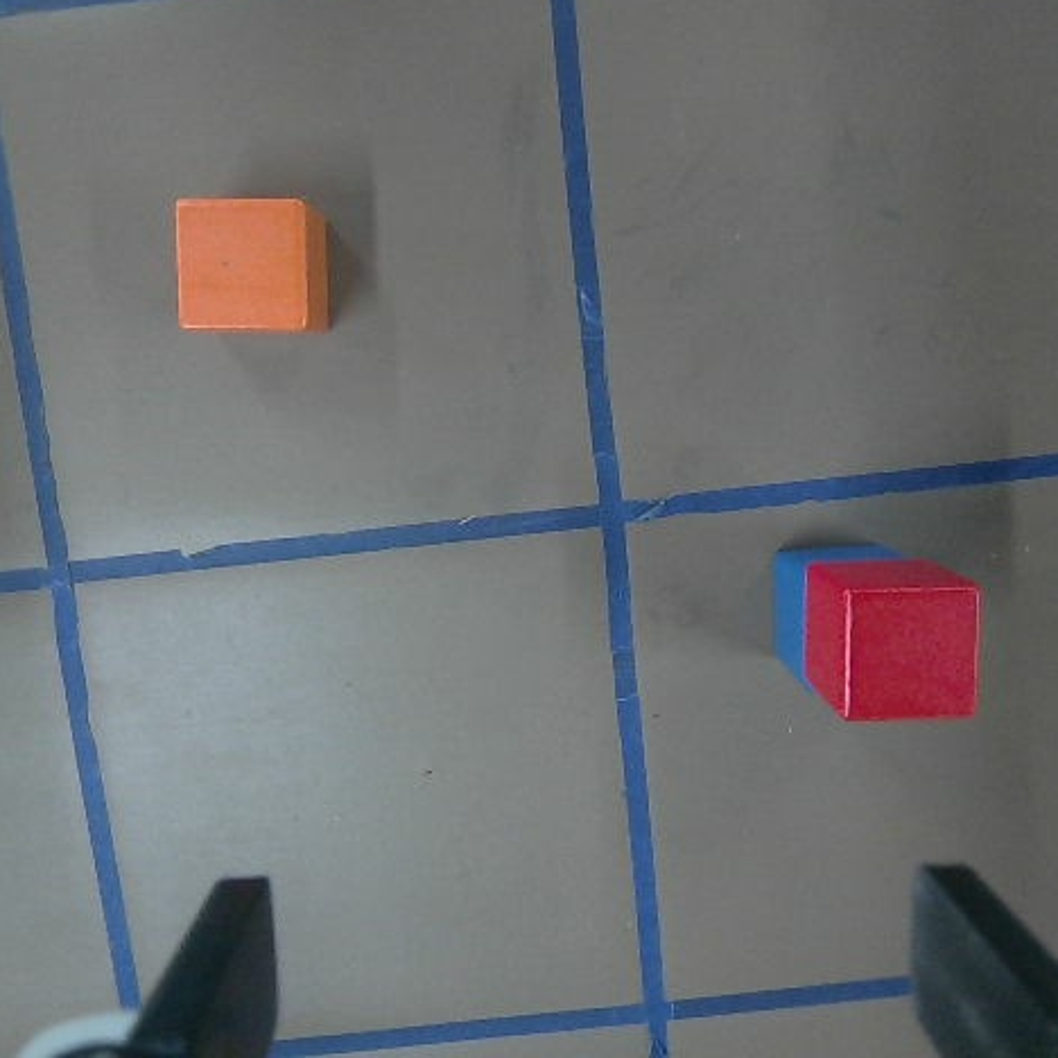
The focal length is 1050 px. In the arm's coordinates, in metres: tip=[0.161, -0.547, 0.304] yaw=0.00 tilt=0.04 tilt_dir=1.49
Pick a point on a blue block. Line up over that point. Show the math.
Blue block: pixel (792, 561)
Where the gripper would land: (536, 592)
Offset right in the picture ≈ 0.109 m
Offset up in the picture ≈ 0.013 m
Picture right, in the arm's axes = (cos(yaw), sin(yaw)) = (cos(0.00), sin(0.00)) = (1.000, 0.000)
Picture up, in the arm's axes = (-sin(yaw), cos(yaw)) = (0.000, 1.000)
Move = offset right × picture right + offset up × picture up = 0.109 × (1.000, 0.000) + 0.013 × (0.000, 1.000) = (0.109, 0.013) m
New position = tip + move = (0.161, -0.547) + (0.109, 0.013) = (0.270, -0.534) m
Distance to move = √(0.109² + 0.013²) = 0.110 m
Already lined up (within 0.02 m)? 0.110 ≥ 0.02, so no
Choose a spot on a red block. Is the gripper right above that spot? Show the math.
Red block: pixel (894, 627)
Where the gripper would land: (536, 592)
Offset right in the picture ≈ 0.122 m
Offset up in the picture ≈ 0.000 m
Picture right, in the arm's axes = (cos(yaw), sin(yaw)) = (cos(0.00), sin(0.00)) = (1.000, 0.000)
Picture up, in the arm's axes = (-sin(yaw), cos(yaw)) = (0.000, 1.000)
Move = offset right × picture right + offset up × picture up = 0.122 × (1.000, 0.000) + 0.000 × (0.000, 1.000) = (0.122, 0.000) m
New position = tip + move = (0.161, -0.547) + (0.122, 0.000) = (0.283, -0.547) m
Distance to move = √(0.122² + 0.000²) = 0.122 m
Lined up (within 0.02 m)? 0.122 ≥ 0.02, so no
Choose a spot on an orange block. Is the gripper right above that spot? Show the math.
Orange block: pixel (249, 254)
Where the gripper would land: (536, 592)
Offset right in the picture ≈ -0.107 m
Offset up in the picture ≈ 0.140 m
Picture right, in the arm's axes = (cos(yaw), sin(yaw)) = (cos(0.00), sin(0.00)) = (1.000, 0.000)
Picture up, in the arm's axes = (-sin(yaw), cos(yaw)) = (0.000, 1.000)
Move = offset right × picture right + offset up × picture up = -0.107 × (1.000, 0.000) + 0.140 × (0.000, 1.000) = (-0.107, 0.140) m
New position = tip + move = (0.161, -0.547) + (-0.107, 0.140) = (0.054, -0.407) m
Distance to move = √((-0.107)² + 0.140²) = 0.176 m
Lined up (within 0.02 m)? 0.176 ≥ 0.02, so no
